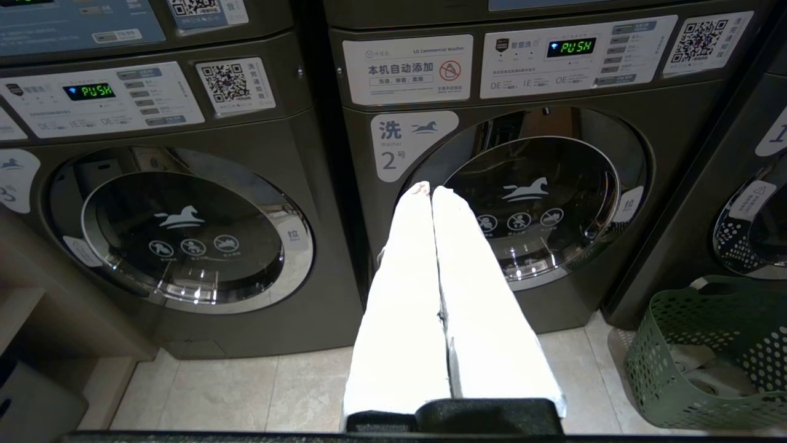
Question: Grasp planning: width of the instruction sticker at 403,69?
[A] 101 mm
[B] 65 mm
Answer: A

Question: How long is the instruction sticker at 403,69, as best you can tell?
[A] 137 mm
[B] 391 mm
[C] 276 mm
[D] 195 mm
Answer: D

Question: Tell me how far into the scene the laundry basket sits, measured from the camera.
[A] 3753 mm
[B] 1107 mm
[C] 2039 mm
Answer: B

